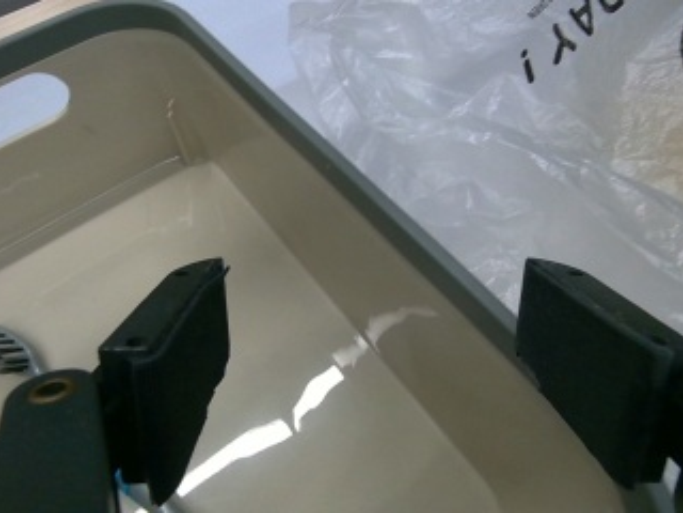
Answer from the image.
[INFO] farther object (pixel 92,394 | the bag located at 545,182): The bag located at 545,182
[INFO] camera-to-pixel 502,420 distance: 13.7cm
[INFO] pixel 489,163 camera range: 25.1cm
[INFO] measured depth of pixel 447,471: 17.4cm
